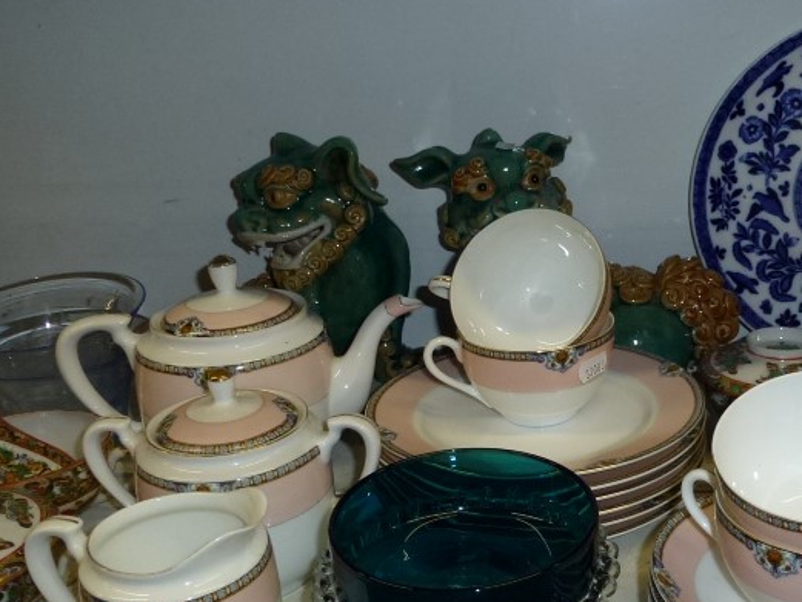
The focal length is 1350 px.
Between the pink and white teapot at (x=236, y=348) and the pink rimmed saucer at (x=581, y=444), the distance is 8.1 inches.
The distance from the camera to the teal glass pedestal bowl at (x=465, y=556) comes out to 27.7 inches.
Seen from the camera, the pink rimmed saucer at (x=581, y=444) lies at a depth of 31.4 inches.
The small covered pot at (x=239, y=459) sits 27.1 inches from the camera.
